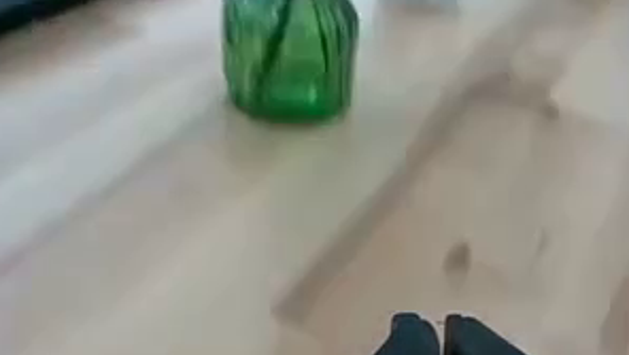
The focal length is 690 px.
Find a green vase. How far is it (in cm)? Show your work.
Location: (298, 90)
Edges: (224, 27), (358, 27)
Apparent size = 358 - 224 = 134 px
Actual size: about 6.5 cm
Depth = focal length * actual size / apparent size = 690 * 6.5 / 134 = 33.5 cm
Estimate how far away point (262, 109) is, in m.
0.34
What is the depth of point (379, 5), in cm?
47.8
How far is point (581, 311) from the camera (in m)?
0.27
